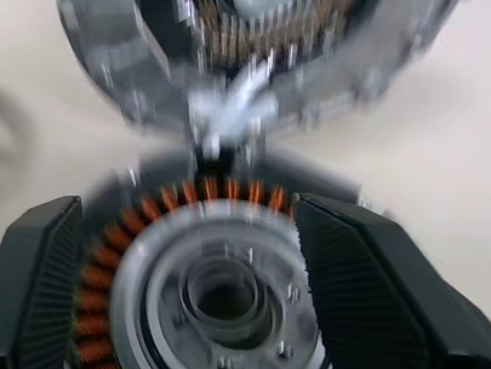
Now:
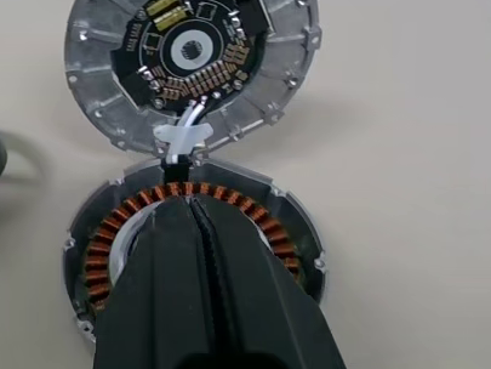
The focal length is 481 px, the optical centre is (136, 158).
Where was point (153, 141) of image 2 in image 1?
[186, 114]
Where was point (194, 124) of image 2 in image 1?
[251, 93]
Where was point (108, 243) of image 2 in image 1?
[109, 270]
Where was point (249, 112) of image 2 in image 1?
[336, 79]
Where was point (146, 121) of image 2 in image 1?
[178, 83]
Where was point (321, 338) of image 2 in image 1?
on the gripper
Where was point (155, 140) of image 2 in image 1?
[190, 113]
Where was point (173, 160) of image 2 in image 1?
[213, 147]
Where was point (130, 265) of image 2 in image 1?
on the gripper
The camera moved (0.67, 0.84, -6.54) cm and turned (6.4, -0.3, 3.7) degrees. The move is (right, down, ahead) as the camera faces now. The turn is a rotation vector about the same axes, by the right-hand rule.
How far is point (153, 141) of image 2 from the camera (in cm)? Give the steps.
Same point in image 1: (186, 114)
Lens distortion: small
With the camera's turn undone = (186, 114) rotated by (-6.4, 0.3, -3.7) degrees = (187, 165)
Disparity in x = 187 − 153 = 34 px
Pixels from centre = 187 − 136 = 51 px
Depth = (focal length × move right − pixels from centre × move ahead) / disparity = (481 × 0.67 − 51 × (-6.54)) / 34 = (322.27 − (-333.54)) / 34 = 655.81 / 34 = 19.3 cm
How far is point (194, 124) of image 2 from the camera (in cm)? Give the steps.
Same point in image 1: (251, 93)
Lens distortion: small
With the camera's turn undone = (251, 93) rotated by (-6.4, 0.3, -3.7) degrees = (250, 140)
Disparity in x = 250 − 194 = 56 px
Pixels from centre = 250 − 136 = 114 px
Depth = (focal length × move right − pixels from centre × move ahead) / disparity = (481 × 0.67 − 114 × (-6.54)) / 56 = (322.27 − (-745.56)) / 56 = 1067.83 / 56 = 19.1 cm
